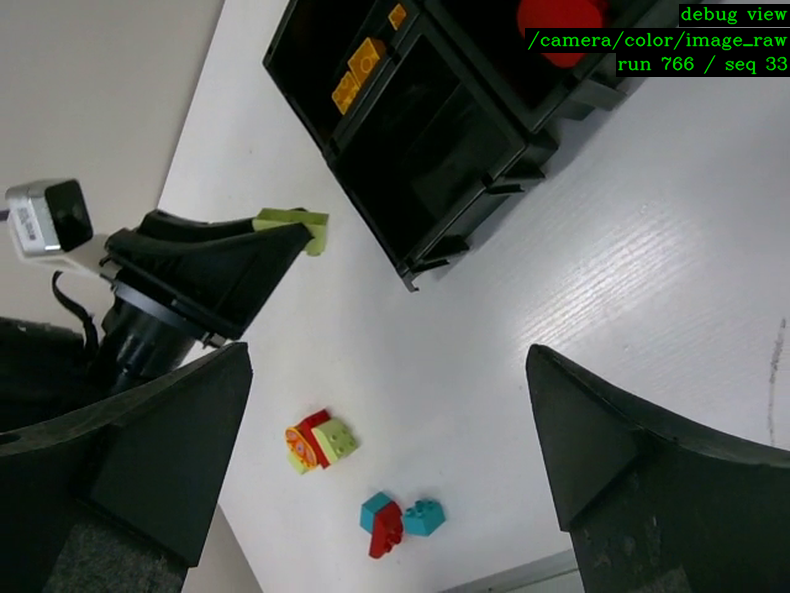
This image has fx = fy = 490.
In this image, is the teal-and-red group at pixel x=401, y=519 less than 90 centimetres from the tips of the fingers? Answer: Yes.
